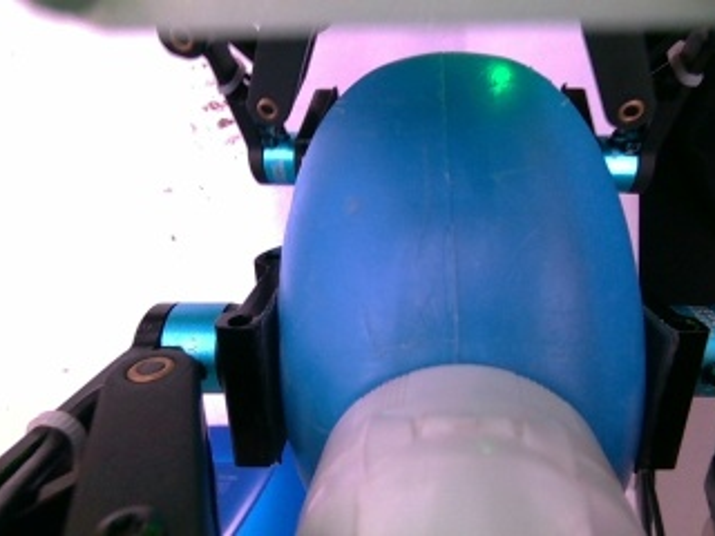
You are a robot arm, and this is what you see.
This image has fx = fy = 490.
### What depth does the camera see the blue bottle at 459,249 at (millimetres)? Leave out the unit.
74

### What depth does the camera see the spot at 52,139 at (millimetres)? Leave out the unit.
327

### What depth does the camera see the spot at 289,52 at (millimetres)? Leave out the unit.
123

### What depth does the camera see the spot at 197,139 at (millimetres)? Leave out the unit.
308

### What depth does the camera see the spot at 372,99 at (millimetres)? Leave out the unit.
85

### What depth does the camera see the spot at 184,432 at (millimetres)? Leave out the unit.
61

